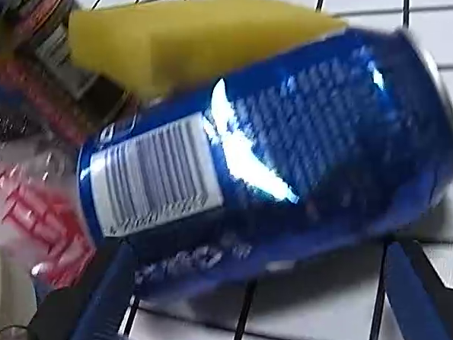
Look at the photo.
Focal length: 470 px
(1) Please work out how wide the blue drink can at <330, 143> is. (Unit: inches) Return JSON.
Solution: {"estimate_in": 2.3}
